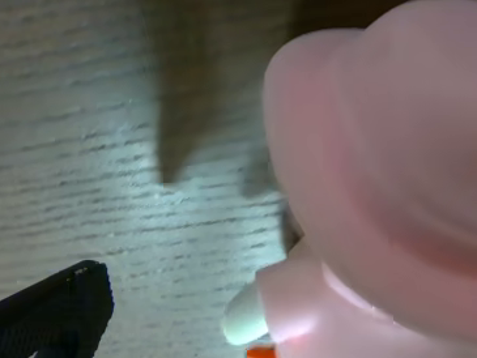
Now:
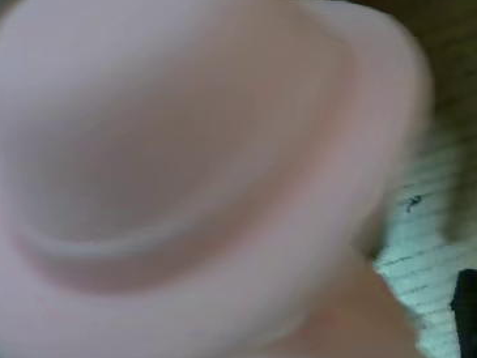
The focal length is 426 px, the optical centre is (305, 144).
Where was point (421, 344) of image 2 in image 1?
hidden
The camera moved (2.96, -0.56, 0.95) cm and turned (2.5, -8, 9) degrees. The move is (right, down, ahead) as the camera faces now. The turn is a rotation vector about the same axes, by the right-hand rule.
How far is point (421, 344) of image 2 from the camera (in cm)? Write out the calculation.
Same point in image 1: hidden, so can't triangulate
Estimated depth ≈ 11.8 cm
